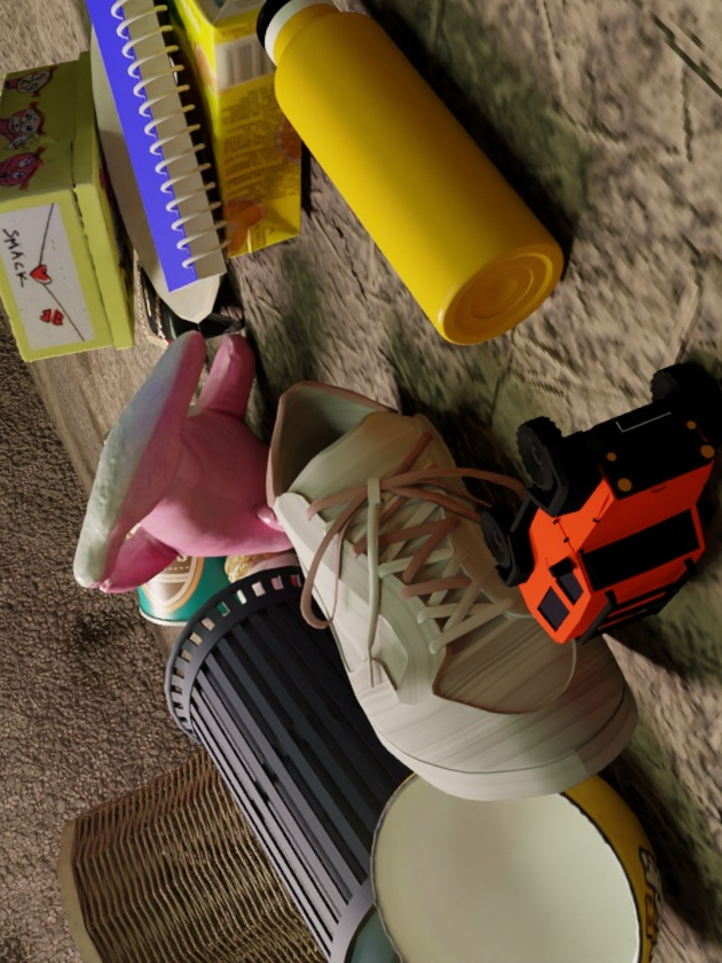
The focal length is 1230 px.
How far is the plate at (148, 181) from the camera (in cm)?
69.2
